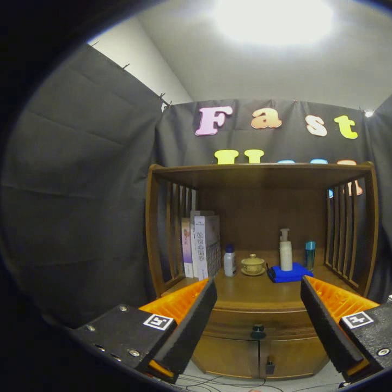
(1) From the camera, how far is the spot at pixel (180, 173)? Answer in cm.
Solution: Maybe 45.6 cm.
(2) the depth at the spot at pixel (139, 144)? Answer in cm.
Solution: About 126.0 cm from the camera.
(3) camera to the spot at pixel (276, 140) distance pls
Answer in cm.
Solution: Maybe 106.5 cm.
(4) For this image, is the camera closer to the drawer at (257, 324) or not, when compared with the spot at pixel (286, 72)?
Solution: Yes
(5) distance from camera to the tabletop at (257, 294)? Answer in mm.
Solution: About 404 mm from the camera.
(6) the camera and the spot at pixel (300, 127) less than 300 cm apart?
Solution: Yes
